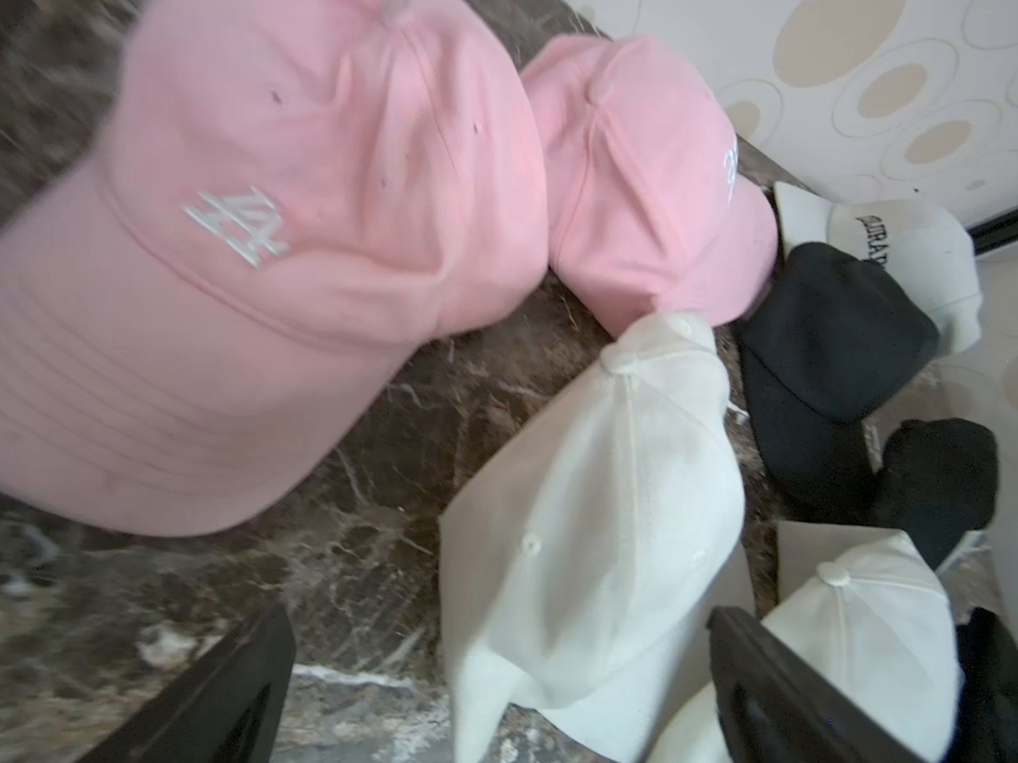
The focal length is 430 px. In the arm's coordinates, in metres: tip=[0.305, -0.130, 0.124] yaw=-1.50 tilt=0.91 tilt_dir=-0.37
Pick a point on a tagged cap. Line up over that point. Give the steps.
Tagged cap: at (299, 217)
Where the gripper would land: (371, 581)
Gap right in the picture ≈ -0.051 m
Gap up in the picture ≈ 0.131 m
Picture right, in the arm's axes = (cos(yaw), sin(yaw)) = (cos(-1.50), sin(-1.50)) = (0.071, -0.997)
Picture up, in the arm's axes = (-sin(yaw), cos(yaw)) = (0.997, 0.071)
Move = gap right × picture right + gap up × picture up = -0.051 × (0.071, -0.997) + 0.131 × (0.997, 0.071) = (0.127, 0.060) m
Goal = tip + move = (0.305, -0.130) + (0.127, 0.060) = (0.432, -0.070) m
Distance to move = √(0.127² + 0.060²) = 0.140 m
Lined up already (within 0.02 m)? 0.140 ≥ 0.02, so no
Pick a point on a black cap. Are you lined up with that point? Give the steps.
Black cap: at (837, 337)
Where the gripper would land: (371, 581)
Gap right in the picture ≈ 0.329 m
Gap up in the picture ≈ 0.154 m
Picture right, in the arm's axes = (cos(yaw), sin(yaw)) = (cos(-1.50), sin(-1.50)) = (0.071, -0.997)
Picture up, in the arm's axes = (-sin(yaw), cos(yaw)) = (0.997, 0.071)
Move = gap right × picture right + gap up × picture up = 0.329 × (0.071, -0.997) + 0.154 × (0.997, 0.071) = (0.177, -0.317) m
Goal = tip + move = (0.305, -0.130) + (0.177, -0.317) = (0.482, -0.447) m
Distance to move = √(0.177² + (-0.317)²) = 0.363 m
Lined up (within 0.02 m)? 0.363 ≥ 0.02, so no
